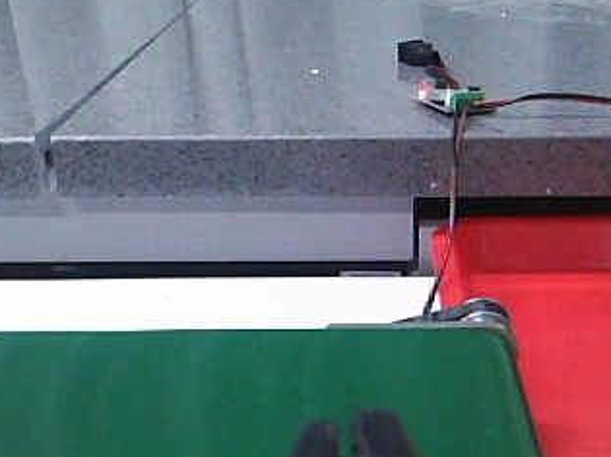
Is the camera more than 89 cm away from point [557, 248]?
Nope.

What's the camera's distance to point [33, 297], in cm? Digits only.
60.7

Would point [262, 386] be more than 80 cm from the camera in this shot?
Nope.

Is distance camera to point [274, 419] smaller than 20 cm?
Nope.

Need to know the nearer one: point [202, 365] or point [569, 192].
point [202, 365]

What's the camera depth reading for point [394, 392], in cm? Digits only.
35.4

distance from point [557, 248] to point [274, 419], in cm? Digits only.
30.4

